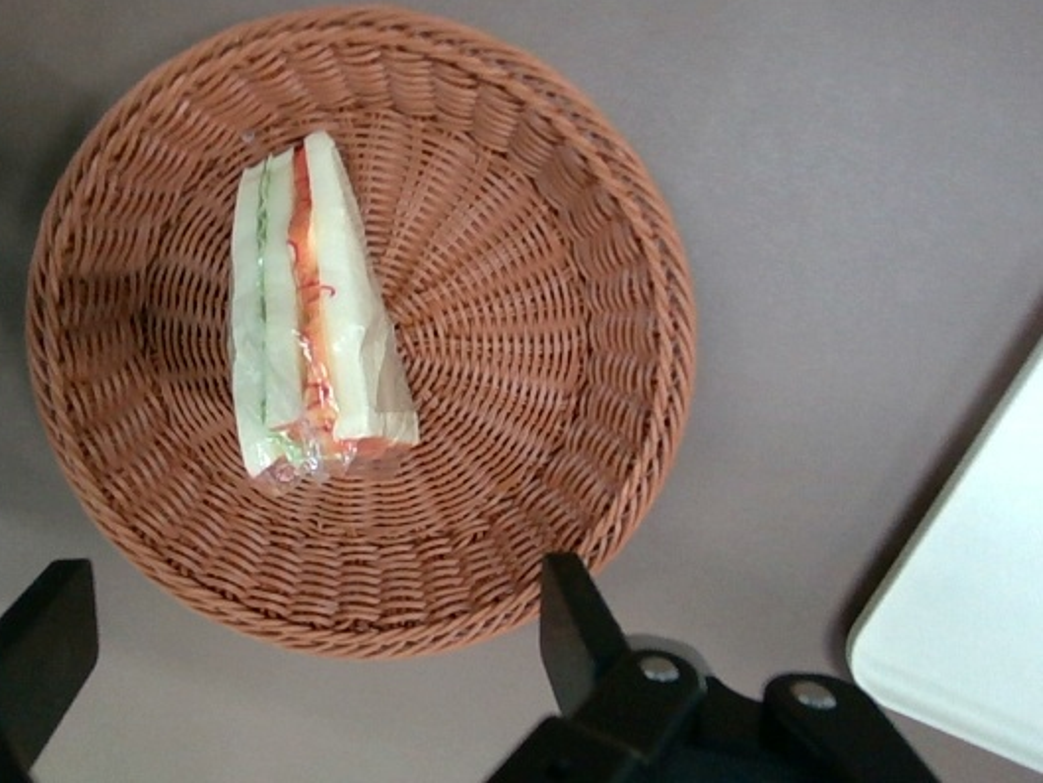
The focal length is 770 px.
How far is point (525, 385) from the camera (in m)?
0.372
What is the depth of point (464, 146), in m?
0.353
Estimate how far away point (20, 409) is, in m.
0.409
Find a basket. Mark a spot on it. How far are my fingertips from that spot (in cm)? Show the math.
Where the fingertips would meet: pixel (360, 565), depth ≈ 16.3 cm
Basket: pixel (527, 255), depth ≈ 35.7 cm
Ahead = object depth - fingertip depth = 35.7 - 16.3 = 19.4 cm
Right of the fingertips ≈ 6.3 cm
Down from the fingertips ≈ -8.2 cm
Distance = √(ahead² + right² + down²) = √(19.4² + 6.3² + (-8.2)²) = 22.0 cm
